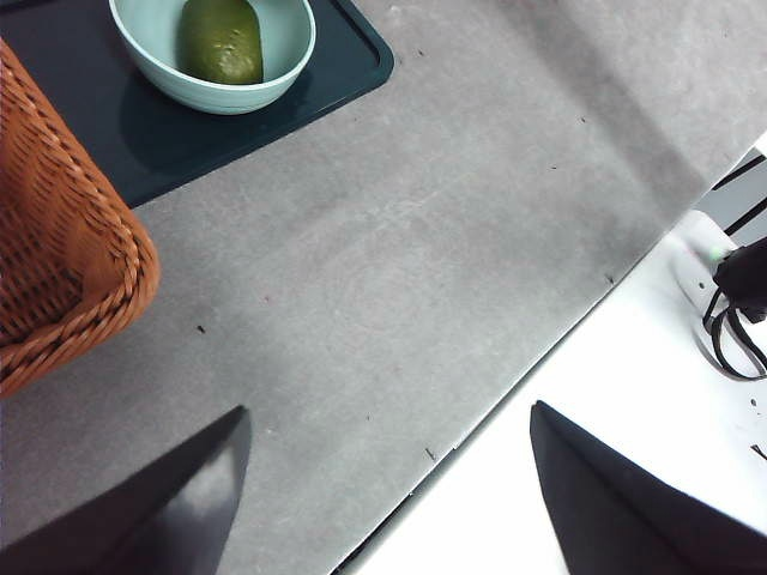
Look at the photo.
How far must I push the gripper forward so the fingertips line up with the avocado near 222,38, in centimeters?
27.2 cm
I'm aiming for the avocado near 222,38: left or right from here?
left
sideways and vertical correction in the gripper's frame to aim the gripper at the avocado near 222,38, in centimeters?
left 10.8 cm, up 9.8 cm
